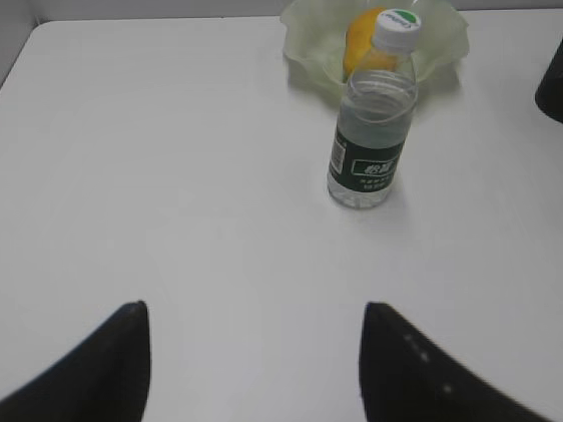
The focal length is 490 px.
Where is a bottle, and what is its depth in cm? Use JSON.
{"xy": [379, 100], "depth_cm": 36.4}
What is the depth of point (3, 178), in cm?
48.4
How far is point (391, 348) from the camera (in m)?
0.096
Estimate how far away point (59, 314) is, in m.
0.383
